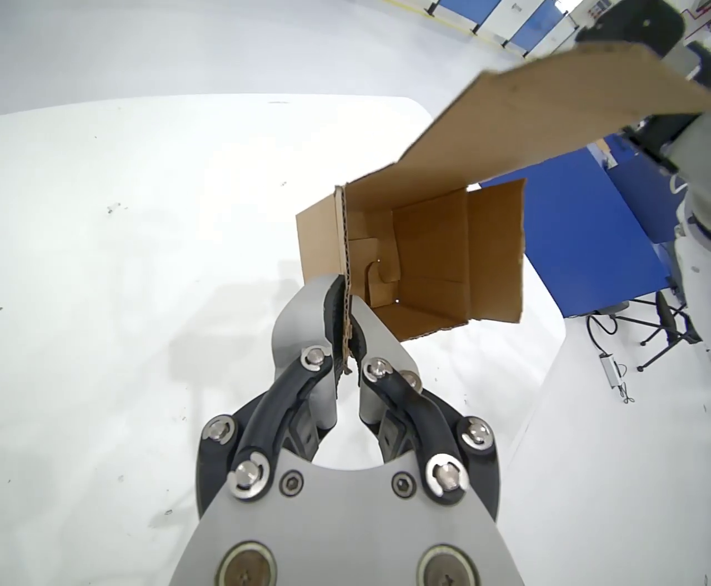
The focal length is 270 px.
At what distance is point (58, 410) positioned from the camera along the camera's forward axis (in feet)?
0.55

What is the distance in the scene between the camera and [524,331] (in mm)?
453

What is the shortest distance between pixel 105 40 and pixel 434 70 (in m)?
2.69

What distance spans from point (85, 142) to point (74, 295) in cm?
15.4

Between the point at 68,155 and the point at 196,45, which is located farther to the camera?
the point at 196,45

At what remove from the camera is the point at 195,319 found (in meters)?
0.23

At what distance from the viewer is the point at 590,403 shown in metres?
1.75

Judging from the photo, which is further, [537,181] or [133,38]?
[133,38]

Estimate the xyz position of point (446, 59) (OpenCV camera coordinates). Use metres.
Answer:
(1.098, -2.630, 2.745)

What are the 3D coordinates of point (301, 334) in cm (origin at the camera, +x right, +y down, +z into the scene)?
(-1.5, 1.2, 9.2)

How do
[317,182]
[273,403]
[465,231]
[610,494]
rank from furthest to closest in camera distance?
[610,494] → [317,182] → [465,231] → [273,403]

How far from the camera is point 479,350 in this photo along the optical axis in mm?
383

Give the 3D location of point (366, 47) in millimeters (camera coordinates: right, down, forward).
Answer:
(156, -1979, 1975)

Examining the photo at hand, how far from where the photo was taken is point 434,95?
2.29 meters

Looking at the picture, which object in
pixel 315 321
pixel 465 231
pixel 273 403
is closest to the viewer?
pixel 273 403

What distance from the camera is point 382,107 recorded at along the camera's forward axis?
19.22 inches

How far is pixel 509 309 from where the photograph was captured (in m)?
0.17

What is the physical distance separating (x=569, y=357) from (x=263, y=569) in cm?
241.6

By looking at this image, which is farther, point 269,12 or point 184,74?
point 269,12

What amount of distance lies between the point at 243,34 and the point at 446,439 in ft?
6.78

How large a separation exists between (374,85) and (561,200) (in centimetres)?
166.5

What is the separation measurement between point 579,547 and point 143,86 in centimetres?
301.7

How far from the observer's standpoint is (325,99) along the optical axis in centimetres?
41.9
